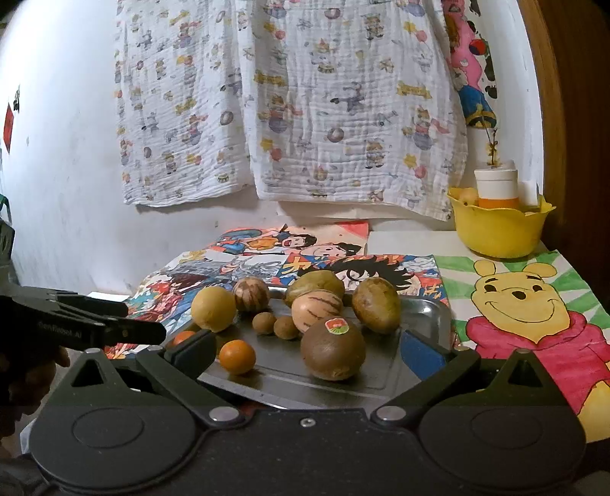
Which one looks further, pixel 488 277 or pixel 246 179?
pixel 246 179

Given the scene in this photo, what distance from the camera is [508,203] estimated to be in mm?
387

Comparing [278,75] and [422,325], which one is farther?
[278,75]

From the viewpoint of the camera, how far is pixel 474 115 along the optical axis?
0.464m

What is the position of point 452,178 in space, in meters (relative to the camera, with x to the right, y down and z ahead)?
(0.292, -0.172, 0.510)

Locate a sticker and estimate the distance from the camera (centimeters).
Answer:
(337, 326), 23.9 centimeters

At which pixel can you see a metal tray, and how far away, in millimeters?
[431,305], 319 millimeters

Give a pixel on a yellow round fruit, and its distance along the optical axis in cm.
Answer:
[214,308], 32.0 cm

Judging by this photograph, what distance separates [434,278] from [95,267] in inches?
52.85

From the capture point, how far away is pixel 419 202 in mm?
548

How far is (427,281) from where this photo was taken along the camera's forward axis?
390mm

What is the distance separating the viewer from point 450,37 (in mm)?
402

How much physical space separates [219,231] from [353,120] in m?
0.461

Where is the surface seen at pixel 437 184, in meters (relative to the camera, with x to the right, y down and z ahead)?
(0.261, -0.160, 0.525)

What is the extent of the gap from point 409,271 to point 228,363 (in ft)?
1.032

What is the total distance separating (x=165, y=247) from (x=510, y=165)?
948 mm

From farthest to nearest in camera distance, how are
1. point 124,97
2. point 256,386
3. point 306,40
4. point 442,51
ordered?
point 124,97, point 306,40, point 442,51, point 256,386

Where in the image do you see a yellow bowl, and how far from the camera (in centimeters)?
(498,229), 37.8 centimeters

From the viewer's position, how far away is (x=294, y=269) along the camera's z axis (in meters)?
0.493

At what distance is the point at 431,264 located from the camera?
1.437ft

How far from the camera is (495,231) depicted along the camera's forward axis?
385 mm
